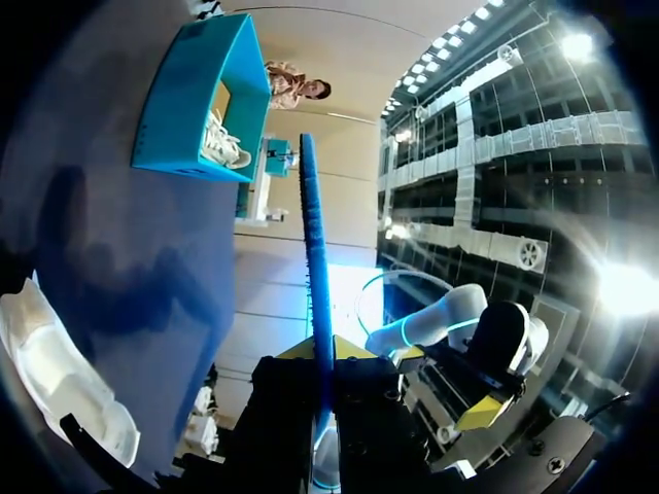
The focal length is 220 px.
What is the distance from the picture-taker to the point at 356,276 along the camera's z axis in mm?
1865

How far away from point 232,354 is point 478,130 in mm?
5351

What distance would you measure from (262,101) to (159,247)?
0.51 meters

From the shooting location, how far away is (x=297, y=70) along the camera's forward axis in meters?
1.33

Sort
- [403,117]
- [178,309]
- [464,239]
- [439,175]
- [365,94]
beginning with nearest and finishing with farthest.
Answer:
1. [178,309]
2. [365,94]
3. [464,239]
4. [439,175]
5. [403,117]

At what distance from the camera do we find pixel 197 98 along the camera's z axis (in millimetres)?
209

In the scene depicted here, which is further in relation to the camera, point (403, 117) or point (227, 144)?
point (403, 117)

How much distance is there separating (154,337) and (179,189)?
328 mm

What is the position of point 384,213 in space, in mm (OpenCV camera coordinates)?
(1648, -1120, 6066)

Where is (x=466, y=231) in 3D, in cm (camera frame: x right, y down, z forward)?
(267.7, -41.0, 355.2)

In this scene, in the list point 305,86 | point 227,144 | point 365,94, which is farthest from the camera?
point 365,94

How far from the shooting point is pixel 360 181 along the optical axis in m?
2.37

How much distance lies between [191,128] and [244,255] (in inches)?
80.83

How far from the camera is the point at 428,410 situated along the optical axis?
3.75 m

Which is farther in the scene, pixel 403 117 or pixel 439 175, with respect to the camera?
pixel 403 117

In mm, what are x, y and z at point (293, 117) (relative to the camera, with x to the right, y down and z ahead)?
(-402, -1620, 2242)

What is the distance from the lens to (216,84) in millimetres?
209

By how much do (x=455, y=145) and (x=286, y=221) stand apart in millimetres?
3888

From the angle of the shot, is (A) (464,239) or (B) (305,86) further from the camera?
(A) (464,239)

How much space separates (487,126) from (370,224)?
10.570ft

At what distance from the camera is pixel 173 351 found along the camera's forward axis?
39.4cm

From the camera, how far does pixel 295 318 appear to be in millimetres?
2202

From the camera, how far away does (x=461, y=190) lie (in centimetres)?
362.2
